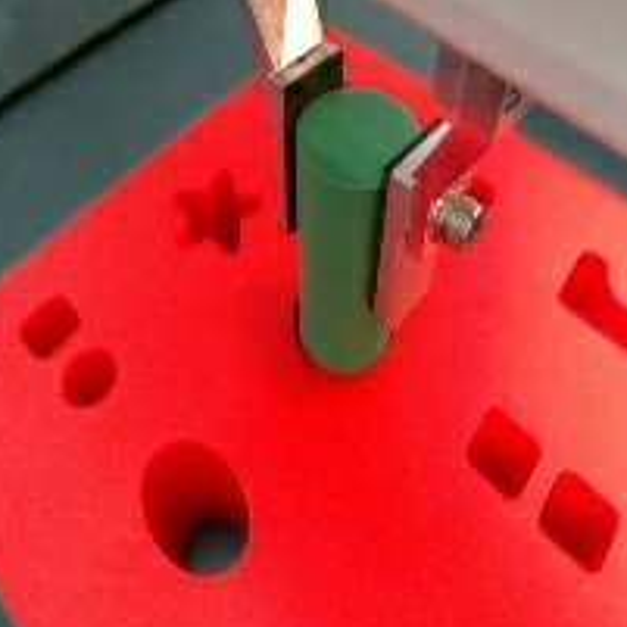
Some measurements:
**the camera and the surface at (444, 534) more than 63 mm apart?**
Yes.

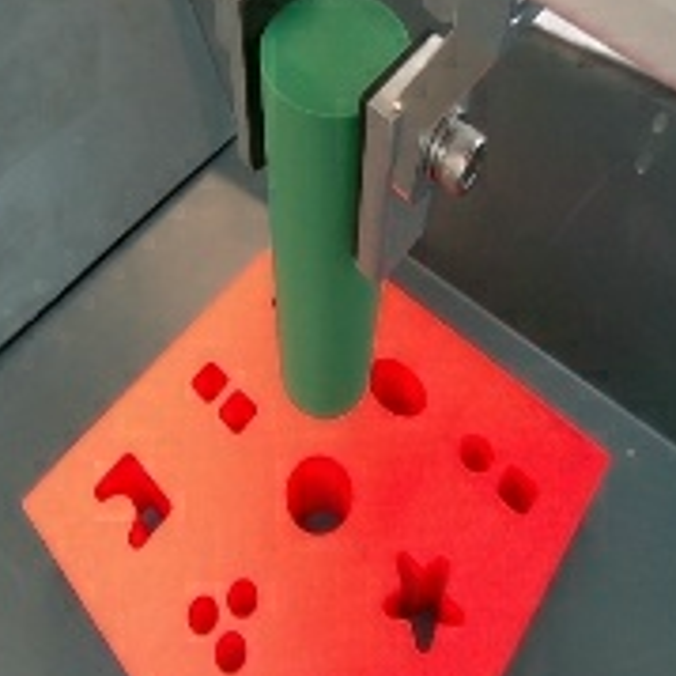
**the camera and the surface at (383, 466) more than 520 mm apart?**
No.

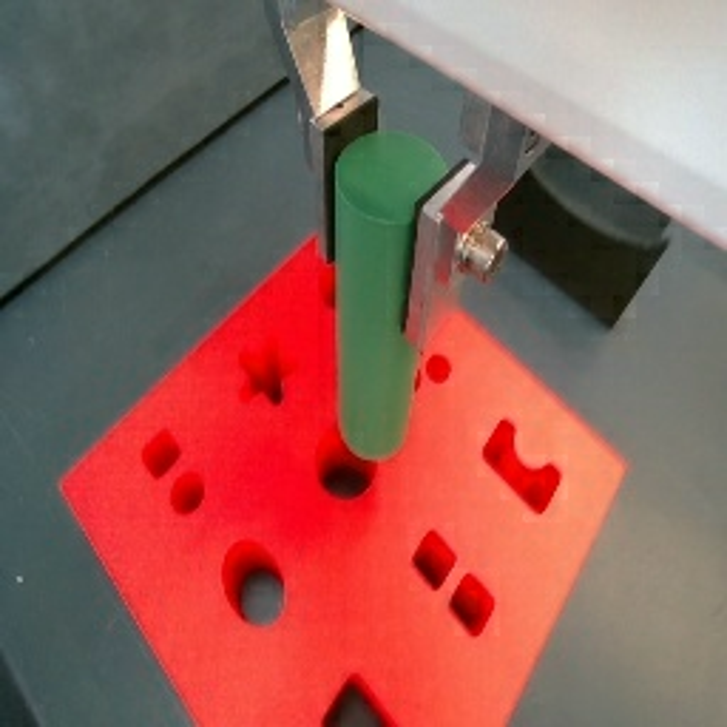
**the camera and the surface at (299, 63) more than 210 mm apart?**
No.

